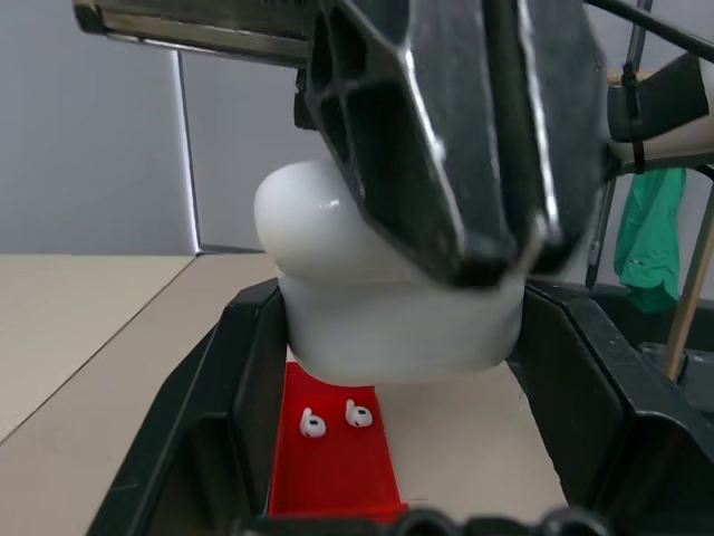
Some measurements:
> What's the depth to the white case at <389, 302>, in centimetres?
It's 8.3 cm away.
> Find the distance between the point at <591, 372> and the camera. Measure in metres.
About 0.064 m.
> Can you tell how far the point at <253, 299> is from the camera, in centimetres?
It's roughly 8.4 cm from the lens.
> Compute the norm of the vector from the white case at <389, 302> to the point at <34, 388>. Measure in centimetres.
approx 42.4 cm
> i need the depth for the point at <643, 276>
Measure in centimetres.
Roughly 87.4 cm.
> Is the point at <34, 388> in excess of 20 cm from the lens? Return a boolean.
true
